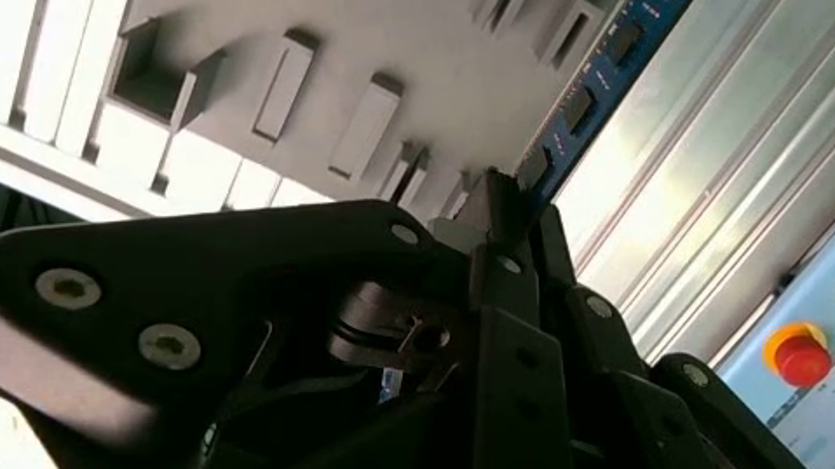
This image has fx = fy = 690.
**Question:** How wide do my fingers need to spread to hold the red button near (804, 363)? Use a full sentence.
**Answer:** The span of the red button near (804, 363) from edge to edge is 0.03 m.

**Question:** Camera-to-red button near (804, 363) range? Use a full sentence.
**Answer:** From the lens, the red button near (804, 363) is about 0.39 m away.

